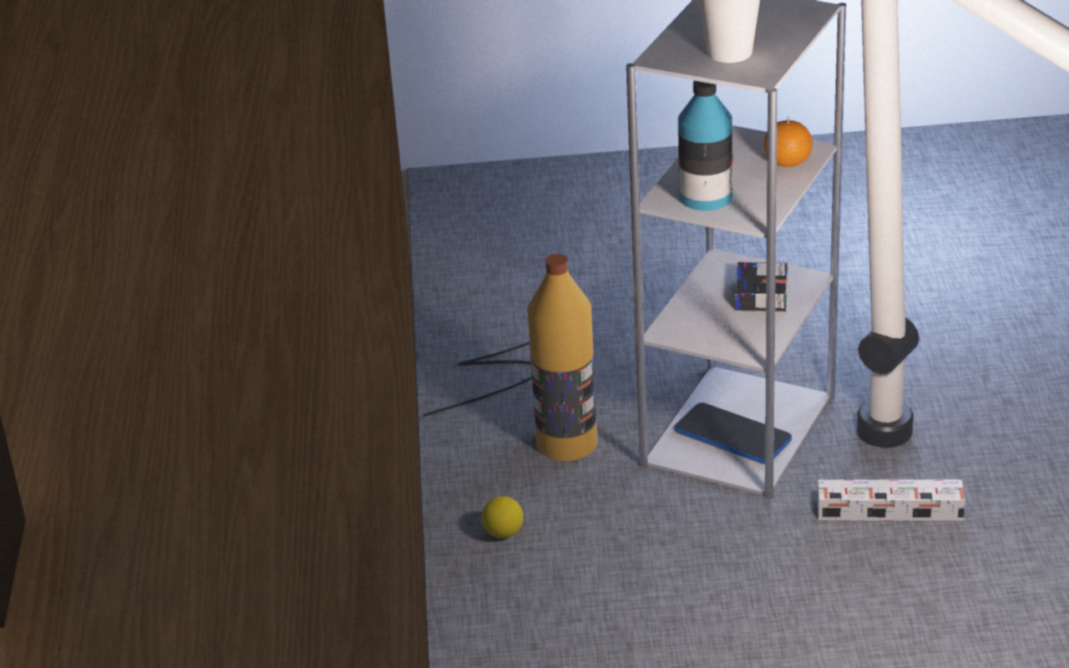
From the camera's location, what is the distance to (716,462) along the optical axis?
303.4 centimetres

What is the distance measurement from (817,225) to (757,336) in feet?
2.218

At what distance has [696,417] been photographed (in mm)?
3109

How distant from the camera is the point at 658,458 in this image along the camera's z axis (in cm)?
304.8

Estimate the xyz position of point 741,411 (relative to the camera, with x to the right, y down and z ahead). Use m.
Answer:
(0.300, 0.112, 3.130)

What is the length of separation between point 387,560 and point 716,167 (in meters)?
1.612

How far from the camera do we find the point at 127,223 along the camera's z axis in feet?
17.214

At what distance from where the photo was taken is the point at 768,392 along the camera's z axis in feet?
9.408

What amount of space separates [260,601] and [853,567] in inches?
61.18

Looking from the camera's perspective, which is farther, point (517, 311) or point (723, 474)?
point (517, 311)

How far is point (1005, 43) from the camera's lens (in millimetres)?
3727

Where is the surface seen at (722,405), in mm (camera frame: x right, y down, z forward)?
(275, 104, 3145)

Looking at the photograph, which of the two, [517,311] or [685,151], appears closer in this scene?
[685,151]

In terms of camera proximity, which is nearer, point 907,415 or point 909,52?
point 907,415

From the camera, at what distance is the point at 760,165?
9.459ft

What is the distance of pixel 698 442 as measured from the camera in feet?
10.089

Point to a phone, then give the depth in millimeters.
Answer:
(730,432), 3077 millimeters

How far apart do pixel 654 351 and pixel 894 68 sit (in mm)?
698

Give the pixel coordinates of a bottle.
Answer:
(562, 365)
